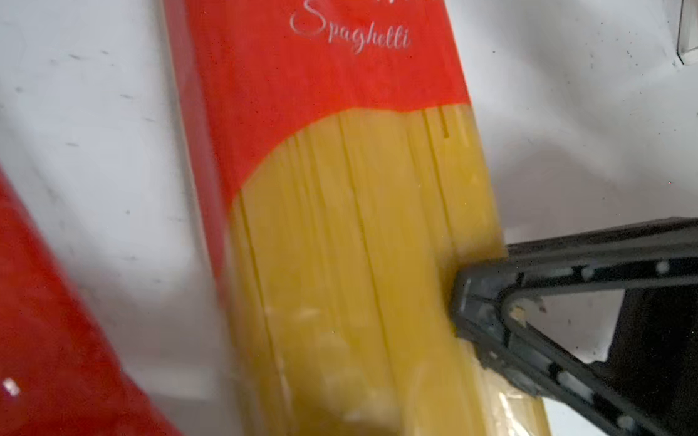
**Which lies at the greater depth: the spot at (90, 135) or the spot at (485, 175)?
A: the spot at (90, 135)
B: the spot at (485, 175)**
B

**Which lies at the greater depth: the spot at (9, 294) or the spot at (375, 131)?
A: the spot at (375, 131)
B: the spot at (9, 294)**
A

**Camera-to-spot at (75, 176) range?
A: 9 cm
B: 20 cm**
A

